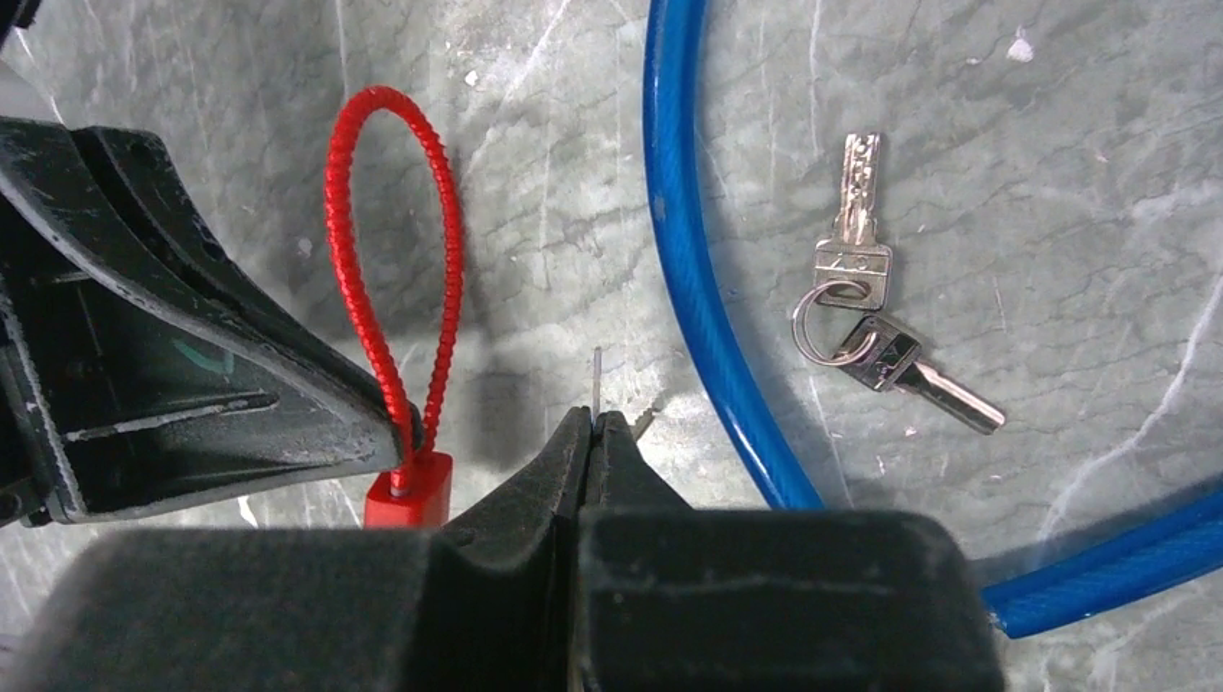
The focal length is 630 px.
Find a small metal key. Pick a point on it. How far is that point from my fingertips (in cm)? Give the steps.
Where the fingertips would meet: pixel (598, 422), depth ~ 14.9 cm
Small metal key: pixel (889, 366), depth ~ 15.2 cm
Forward = object depth - fingertip depth = 15.2 - 14.9 = 0.3 cm
Right of the fingertips ~ 7.0 cm
Down from the fingertips ~ -1.3 cm
Distance = sqrt(forward**2 + right**2 + down**2) = sqrt(0.3**2 + 7.0**2 + (-1.3)**2) = 7.1 cm
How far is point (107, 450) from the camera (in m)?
0.161
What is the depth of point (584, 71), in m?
0.163
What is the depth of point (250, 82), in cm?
21.4
